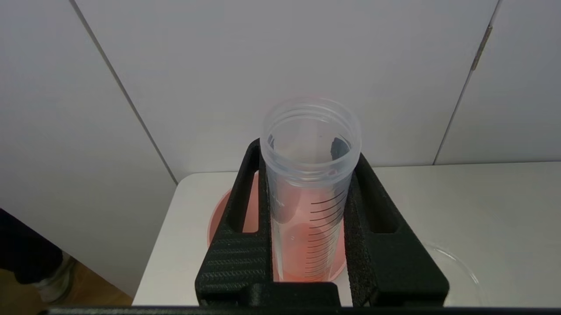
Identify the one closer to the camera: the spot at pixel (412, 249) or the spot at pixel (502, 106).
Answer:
spot at pixel (412, 249)
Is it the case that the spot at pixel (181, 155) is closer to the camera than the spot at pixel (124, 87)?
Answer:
Nope
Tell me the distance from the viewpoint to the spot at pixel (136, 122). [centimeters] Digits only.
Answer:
37.4
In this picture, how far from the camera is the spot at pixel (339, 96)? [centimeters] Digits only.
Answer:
33.7
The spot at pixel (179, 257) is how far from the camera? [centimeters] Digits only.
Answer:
35.7
